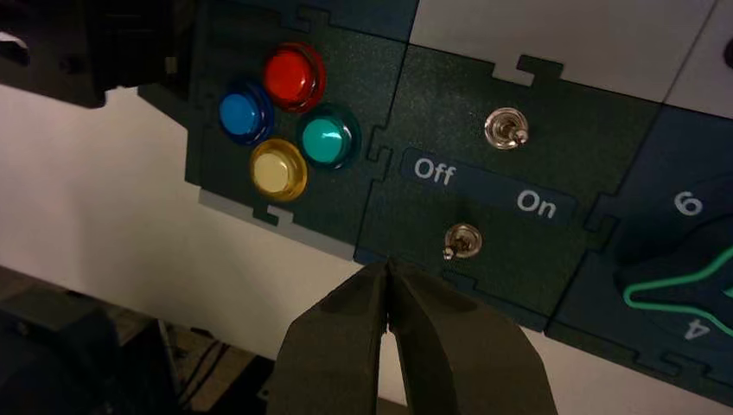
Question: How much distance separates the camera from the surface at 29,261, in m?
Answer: 0.444 m

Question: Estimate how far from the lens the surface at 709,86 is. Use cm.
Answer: 12.9 cm

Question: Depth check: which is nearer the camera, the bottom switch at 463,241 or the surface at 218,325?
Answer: the bottom switch at 463,241

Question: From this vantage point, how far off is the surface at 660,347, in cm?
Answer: 15.7 cm

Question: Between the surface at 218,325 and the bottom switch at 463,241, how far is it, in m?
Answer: 0.285 m

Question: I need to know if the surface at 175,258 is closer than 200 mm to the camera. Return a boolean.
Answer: false

